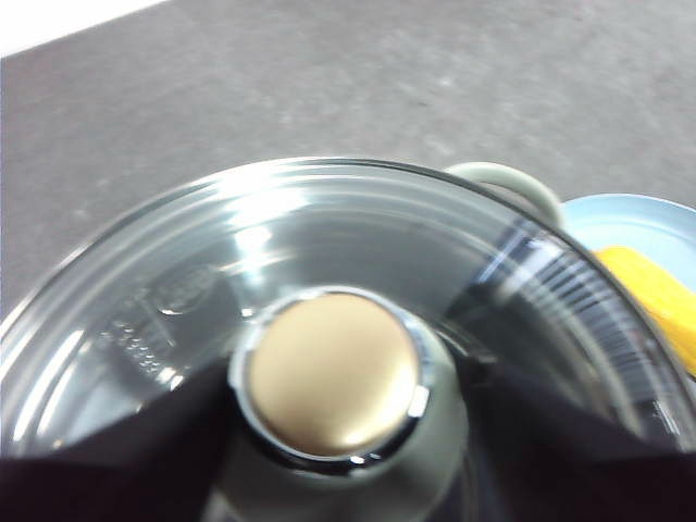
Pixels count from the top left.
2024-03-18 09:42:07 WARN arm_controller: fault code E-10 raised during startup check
Pick the nearer of the point at (234, 458) and the point at (258, 296). -> the point at (234, 458)
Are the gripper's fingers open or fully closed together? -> They look open, with dark blurry shapes apart on either side of the knob.
Measure how much further back the point at (649, 209) is relative to the point at (541, 317). -> approx. 16.6 centimeters
What distance separates the point at (558, 32) from the knob at (332, 374)? -> approx. 51.9 centimeters
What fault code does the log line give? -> E-10
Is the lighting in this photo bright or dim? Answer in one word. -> Bright
Depth reading at the knob at (332, 374)? -> approx. 11.1 centimeters
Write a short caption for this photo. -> A glass lid with a round knob sits on a pot, next to a blue plate holding something yellow.
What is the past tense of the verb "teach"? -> Taught
